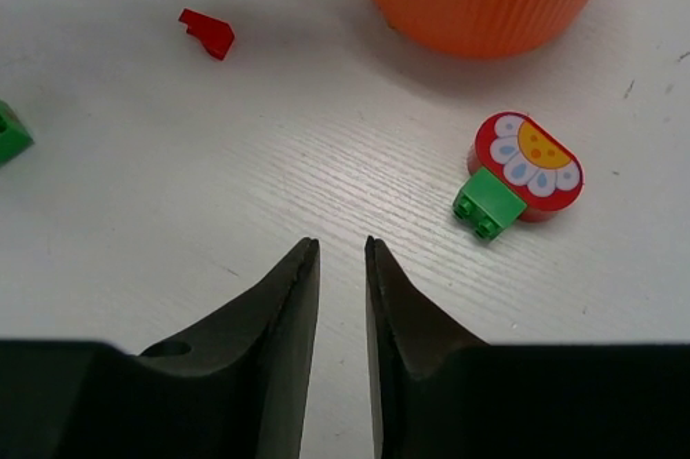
**Question:** Camera's-eye view: which sideways move, left or right, would carry the gripper clear of the green lego at pixel x=490, y=204?
**Answer:** left

**Question:** If the gripper swept sideways toward the red flower-printed lego at pixel x=527, y=163, which of its sides, right or left, would the gripper reach first, as seen from the camera?
**Answer:** left

